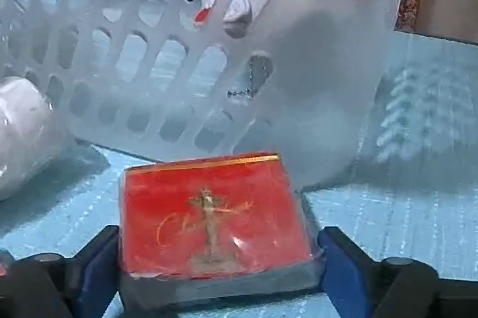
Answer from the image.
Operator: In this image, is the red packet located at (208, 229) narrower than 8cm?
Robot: yes
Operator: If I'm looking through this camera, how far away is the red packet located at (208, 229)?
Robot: It's roughly 13.1cm from the lens.
